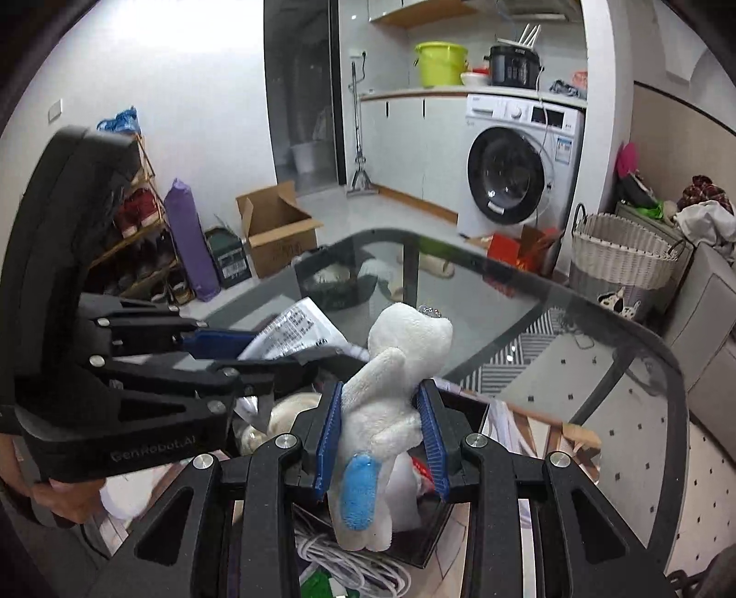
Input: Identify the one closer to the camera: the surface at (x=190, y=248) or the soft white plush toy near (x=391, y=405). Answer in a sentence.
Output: Between the surface at (x=190, y=248) and the soft white plush toy near (x=391, y=405), the one closer to the camera is the soft white plush toy near (x=391, y=405).
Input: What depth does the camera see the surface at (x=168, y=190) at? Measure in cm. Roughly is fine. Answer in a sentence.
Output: Looking through the camera, the surface at (x=168, y=190) is about 101 cm away.
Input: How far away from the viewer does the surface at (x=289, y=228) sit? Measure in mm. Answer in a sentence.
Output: Looking through the camera, the surface at (x=289, y=228) is about 1138 mm away.
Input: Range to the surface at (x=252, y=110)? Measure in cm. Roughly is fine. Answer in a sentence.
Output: The z-distance from the camera to the surface at (x=252, y=110) is 103 cm.
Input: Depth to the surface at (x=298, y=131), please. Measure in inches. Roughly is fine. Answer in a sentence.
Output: The z-distance from the camera to the surface at (x=298, y=131) is 72 in.
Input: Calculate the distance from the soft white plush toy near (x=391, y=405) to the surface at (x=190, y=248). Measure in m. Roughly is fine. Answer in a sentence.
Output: The surface at (x=190, y=248) lies at a distance from the soft white plush toy near (x=391, y=405) of about 1.27 m.
